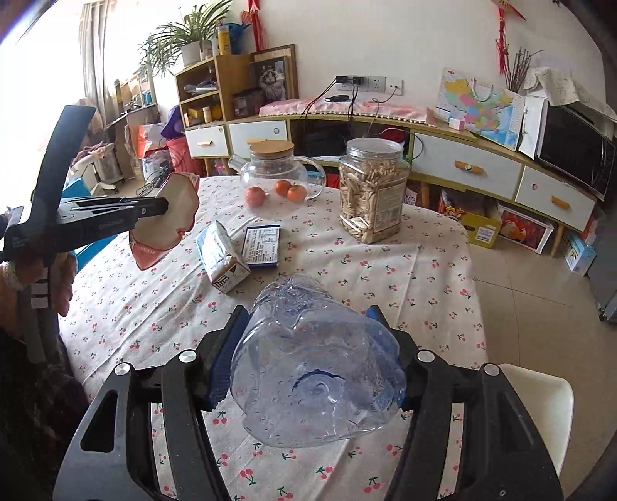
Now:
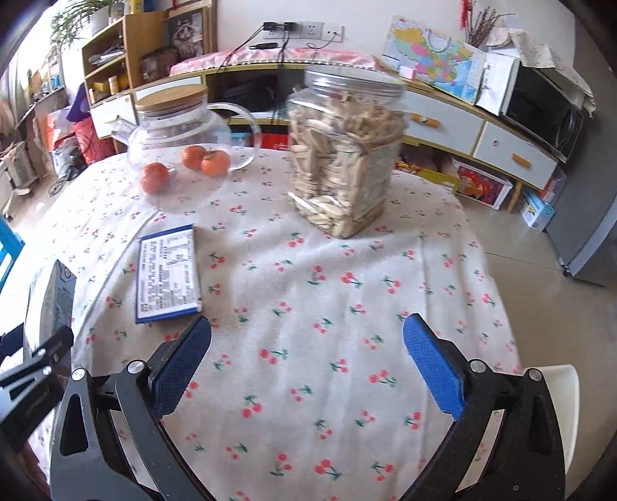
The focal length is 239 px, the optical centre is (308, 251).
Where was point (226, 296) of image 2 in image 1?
[293, 262]
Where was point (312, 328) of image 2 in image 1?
[336, 283]
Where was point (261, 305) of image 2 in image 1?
[312, 269]
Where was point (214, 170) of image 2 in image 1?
[296, 198]
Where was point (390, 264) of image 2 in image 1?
[393, 259]
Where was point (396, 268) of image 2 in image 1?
[396, 262]
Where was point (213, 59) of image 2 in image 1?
[296, 106]
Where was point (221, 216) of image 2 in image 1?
[297, 224]
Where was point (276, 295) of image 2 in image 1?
[321, 266]
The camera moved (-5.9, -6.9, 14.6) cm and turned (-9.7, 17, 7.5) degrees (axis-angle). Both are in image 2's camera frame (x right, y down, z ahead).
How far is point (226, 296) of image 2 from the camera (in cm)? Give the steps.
In image 1: (293, 262)
Lens distortion: small
With the camera's turn undone = (293, 262) rotated by (9.7, -17, -7.5) degrees = (217, 227)
Shift in y = 227 − 296 = -69 px
Pixels from centre = 227 − 251 = -24 px
Depth = (focal length × move down − pixels from centre × move ahead) / shift = (239 × (-6.9) − (-24) × 14.6) / (-69) = (-1649.1 − (-350.4)) / (-69) = -1298.7 / (-69) = 18.8 cm
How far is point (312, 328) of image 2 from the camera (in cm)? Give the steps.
In image 1: (336, 283)
Lens distortion: small
With the camera's turn undone = (336, 283) rotated by (9.7, -17, -7.5) degrees = (266, 243)
Shift in y = 243 − 328 = -85 px
Pixels from centre = 243 − 251 = -8 px
Depth = (focal length × move down − pixels from centre × move ahead) / shift = (239 × (-6.9) − (-8) × 14.6) / (-85) = (-1649.1 − (-116.8)) / (-85) = -1532.3 / (-85) = 18.0 cm
